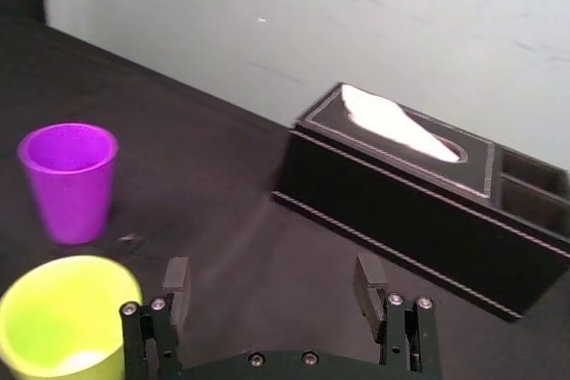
Query: Which object has the greater depth, the lime yellow-green cup at pixel (x=55, y=323) or the black leather tissue box?
Result: The black leather tissue box.
Query: Can you estimate how long the purple cup at pixel (x=66, y=157) is?
Result: Roughly 0.096 m.
Query: Could you tell me how far apart the purple cup at pixel (x=66, y=157) and the black leather tissue box at pixel (x=480, y=223) really are?
Result: Roughly 0.336 m.
Query: Set the gripper width for the purple cup at pixel (x=66, y=157): how wide is it?
Result: Roughly 0.056 m.
Query: Camera distance of the purple cup at pixel (x=66, y=157)?
Result: Roughly 0.329 m.
